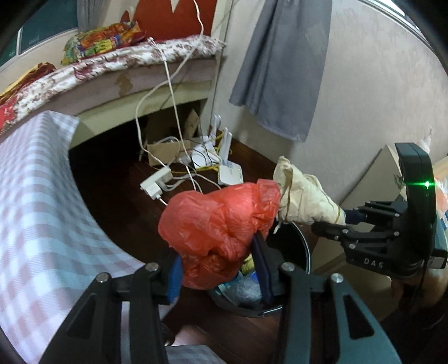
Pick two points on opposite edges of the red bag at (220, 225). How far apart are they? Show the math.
Actual size ~ 6.7 cm
Edges: (215, 190), (230, 280)
Size in pixels = sqrt((230 - 215)**2 + (280 - 190)**2) = 91 px
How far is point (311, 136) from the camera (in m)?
0.586
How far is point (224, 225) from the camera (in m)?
0.111
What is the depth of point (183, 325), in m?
0.367
